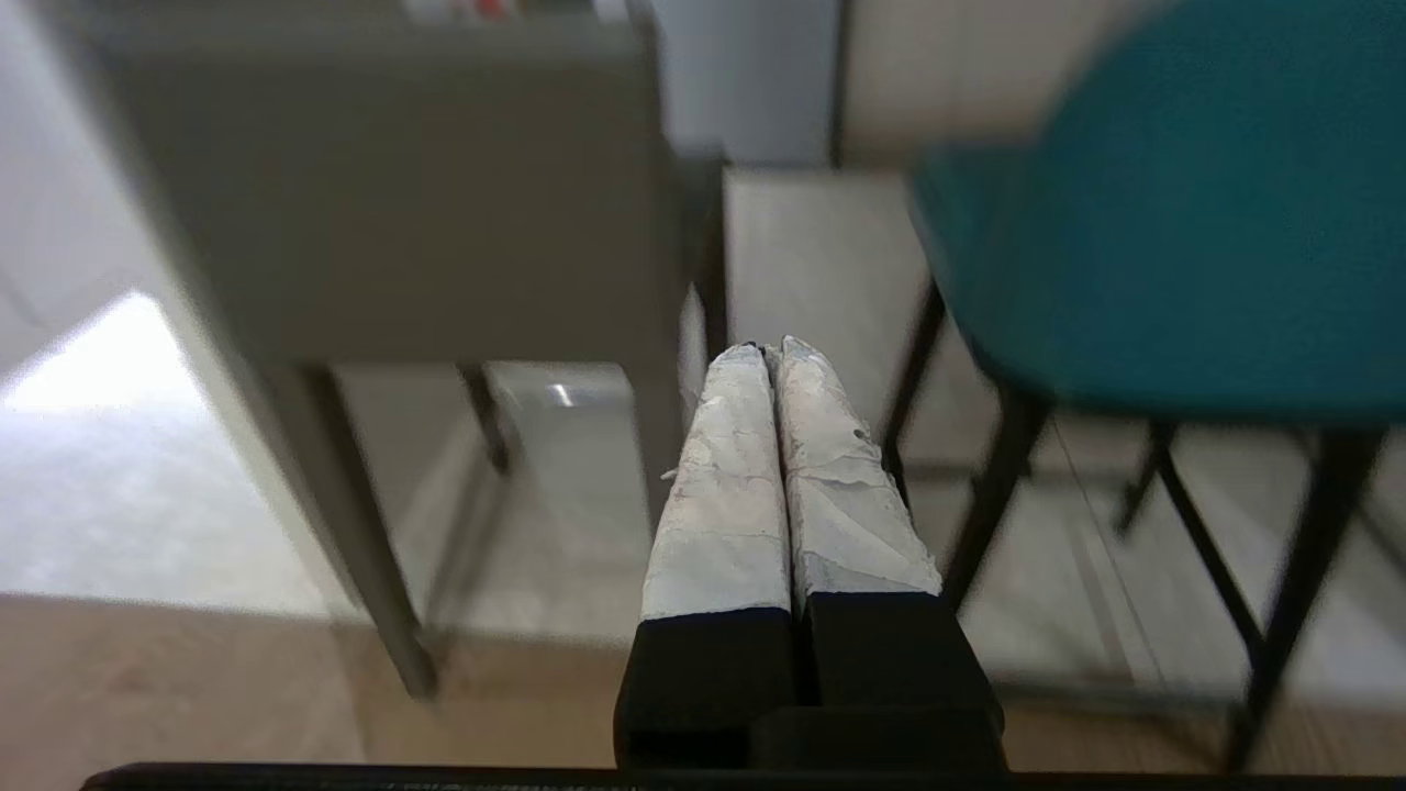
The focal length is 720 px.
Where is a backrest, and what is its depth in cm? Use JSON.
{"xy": [408, 171], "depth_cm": 47.3}
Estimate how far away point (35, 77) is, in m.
0.57
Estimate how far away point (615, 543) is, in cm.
112.6
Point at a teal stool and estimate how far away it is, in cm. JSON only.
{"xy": [1169, 251], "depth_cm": 41.7}
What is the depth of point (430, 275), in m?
0.52
